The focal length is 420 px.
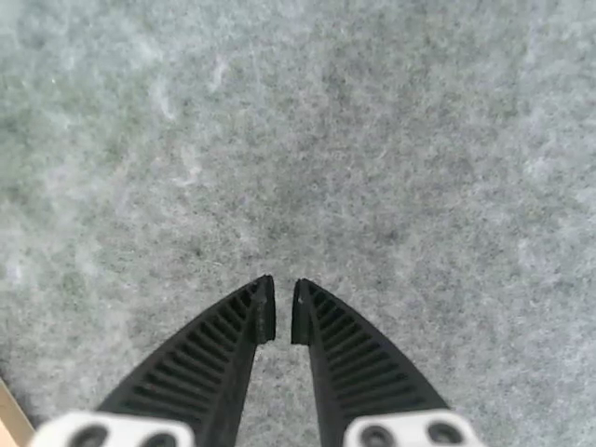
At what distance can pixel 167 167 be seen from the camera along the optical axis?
14.3 cm

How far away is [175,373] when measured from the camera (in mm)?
89

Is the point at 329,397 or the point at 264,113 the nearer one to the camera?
the point at 329,397

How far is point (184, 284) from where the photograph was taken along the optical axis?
0.485 feet

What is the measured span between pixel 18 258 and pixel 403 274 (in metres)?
0.134

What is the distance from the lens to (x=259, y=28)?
13.8 centimetres

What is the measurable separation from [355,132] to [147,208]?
75mm

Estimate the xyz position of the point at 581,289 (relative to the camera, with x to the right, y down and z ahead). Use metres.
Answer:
(0.100, 0.024, 0.147)

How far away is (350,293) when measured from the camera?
0.147m

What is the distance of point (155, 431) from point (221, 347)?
0.028 m

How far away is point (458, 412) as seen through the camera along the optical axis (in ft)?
0.499

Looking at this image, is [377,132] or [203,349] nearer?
[203,349]

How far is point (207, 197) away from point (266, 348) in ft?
0.187

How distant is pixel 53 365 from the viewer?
152 mm

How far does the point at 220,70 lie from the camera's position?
5.48 inches

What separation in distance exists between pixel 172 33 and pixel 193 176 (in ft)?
0.153

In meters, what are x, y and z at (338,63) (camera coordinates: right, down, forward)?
(0.015, -0.051, 0.139)

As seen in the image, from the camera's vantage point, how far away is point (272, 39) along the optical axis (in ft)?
0.453

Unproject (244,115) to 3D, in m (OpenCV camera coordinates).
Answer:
(-0.016, -0.035, 0.141)

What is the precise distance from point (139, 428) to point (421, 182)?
4.35 inches
